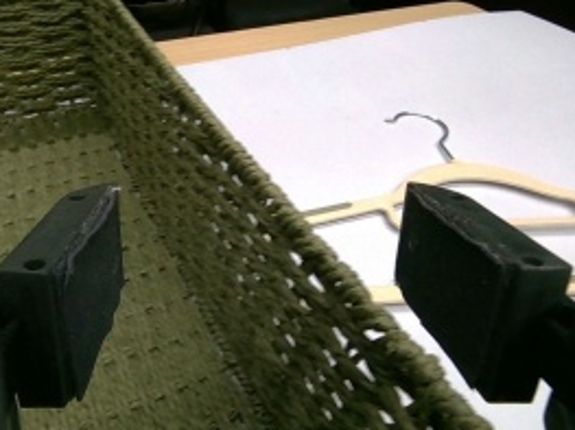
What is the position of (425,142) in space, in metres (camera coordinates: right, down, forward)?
(0.115, -0.061, 0.418)

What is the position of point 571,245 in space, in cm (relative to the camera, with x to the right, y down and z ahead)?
(19.4, 2.1, 35.1)

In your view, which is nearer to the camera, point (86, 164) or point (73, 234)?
point (73, 234)

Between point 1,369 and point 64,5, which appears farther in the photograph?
point 64,5

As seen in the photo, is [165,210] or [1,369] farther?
[165,210]

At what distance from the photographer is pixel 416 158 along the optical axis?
400 mm

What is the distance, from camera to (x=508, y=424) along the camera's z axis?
242mm

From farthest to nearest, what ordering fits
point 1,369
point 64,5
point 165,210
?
point 64,5, point 165,210, point 1,369

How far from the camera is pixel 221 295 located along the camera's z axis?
8.85 inches

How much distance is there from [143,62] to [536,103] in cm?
40.9

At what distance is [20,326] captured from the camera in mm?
68

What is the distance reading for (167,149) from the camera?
0.247 m

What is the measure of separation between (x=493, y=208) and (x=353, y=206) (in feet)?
0.353

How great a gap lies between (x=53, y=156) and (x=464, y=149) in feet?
1.090

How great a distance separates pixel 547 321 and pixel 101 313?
0.250ft

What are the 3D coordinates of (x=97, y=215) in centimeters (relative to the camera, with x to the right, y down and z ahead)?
(-3.7, 0.0, 8.7)

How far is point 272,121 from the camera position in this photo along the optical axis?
1.338ft

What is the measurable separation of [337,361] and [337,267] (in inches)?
1.21

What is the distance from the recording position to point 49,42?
0.331m

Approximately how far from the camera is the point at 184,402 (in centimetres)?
21.6

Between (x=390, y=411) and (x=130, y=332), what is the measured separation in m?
0.152

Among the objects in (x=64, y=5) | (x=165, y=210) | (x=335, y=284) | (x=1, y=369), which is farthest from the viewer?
(x=64, y=5)

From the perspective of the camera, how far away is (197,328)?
9.69 inches
